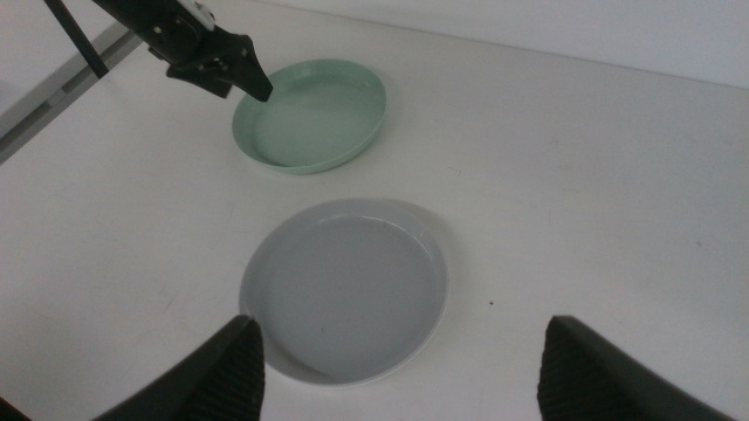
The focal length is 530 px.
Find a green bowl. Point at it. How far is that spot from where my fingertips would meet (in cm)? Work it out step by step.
Where the fingertips would meet: pixel (399, 355), depth ≈ 11.9 cm
Green bowl: pixel (302, 132), depth ≈ 61.8 cm
Forward = object depth - fingertip depth = 61.8 - 11.9 = 49.9 cm
Right of the fingertips ≈ -8.2 cm
Down from the fingertips ≈ -12.6 cm
Straight-line distance = √(forward² + right² + down²) = √(49.9² + (-8.2)² + (-12.6)²) = 52.1 cm
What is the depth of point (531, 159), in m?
0.537
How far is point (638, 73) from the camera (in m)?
0.588
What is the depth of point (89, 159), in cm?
65.9
